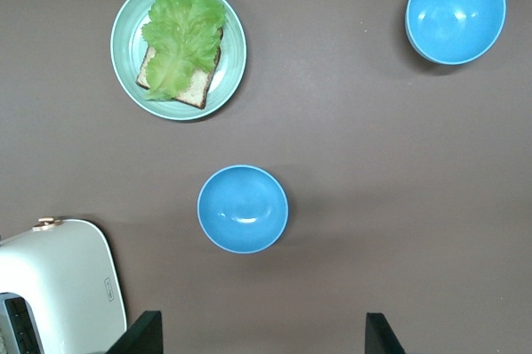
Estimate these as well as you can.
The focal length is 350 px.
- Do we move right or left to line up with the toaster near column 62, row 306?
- Left
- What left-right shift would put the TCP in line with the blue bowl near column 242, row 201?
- Left: 6.2 cm
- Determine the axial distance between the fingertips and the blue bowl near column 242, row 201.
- 38.7 cm
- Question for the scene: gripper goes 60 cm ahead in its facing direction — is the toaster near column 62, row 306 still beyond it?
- No
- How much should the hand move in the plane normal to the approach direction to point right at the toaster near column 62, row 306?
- Left: 27.9 cm, down: 11.1 cm
